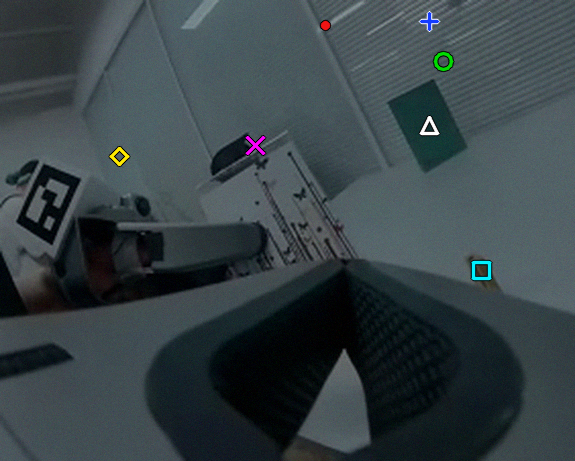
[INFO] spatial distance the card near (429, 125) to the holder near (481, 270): 27 inches.
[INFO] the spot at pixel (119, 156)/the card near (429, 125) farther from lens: The spot at pixel (119, 156).
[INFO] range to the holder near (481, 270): 12 inches.
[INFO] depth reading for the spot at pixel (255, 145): 66 inches.
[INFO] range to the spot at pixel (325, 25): 42 inches.
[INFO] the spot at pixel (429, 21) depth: 32 inches.
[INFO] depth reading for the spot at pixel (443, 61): 34 inches.
